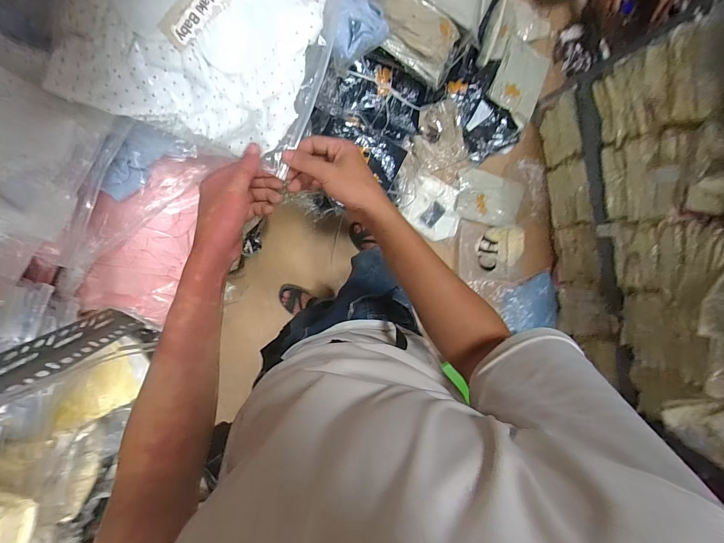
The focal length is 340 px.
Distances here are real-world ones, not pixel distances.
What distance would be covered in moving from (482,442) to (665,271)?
107.9 cm

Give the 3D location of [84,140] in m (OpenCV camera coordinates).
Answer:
(-0.352, -0.167, 0.433)

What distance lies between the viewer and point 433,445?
0.727ft

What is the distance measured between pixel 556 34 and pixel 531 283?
960mm

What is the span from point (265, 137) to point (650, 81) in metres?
1.027

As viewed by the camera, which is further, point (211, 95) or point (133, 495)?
point (211, 95)

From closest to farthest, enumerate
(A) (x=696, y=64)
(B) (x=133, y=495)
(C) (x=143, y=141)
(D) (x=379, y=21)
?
(B) (x=133, y=495) → (C) (x=143, y=141) → (D) (x=379, y=21) → (A) (x=696, y=64)

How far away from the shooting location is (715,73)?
2.383ft

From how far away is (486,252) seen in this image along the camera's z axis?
1.395m

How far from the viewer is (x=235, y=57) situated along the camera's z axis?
0.425 m

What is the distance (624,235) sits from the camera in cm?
107.1

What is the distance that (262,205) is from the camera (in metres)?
0.456

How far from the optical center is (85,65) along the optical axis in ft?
1.371

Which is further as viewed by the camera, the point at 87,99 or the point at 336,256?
the point at 336,256

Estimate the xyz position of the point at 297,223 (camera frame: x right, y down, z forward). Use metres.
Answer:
(-0.256, -0.193, 1.355)

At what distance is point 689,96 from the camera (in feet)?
2.610

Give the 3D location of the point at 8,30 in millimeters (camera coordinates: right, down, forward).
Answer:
(-456, -312, 441)

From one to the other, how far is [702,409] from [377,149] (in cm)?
107.1

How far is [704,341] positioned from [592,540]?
3.262 feet

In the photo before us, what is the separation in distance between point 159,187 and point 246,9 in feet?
0.899

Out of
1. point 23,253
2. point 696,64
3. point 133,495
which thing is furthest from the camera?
point 696,64

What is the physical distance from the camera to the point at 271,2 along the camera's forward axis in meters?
0.415

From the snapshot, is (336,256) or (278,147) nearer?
(278,147)
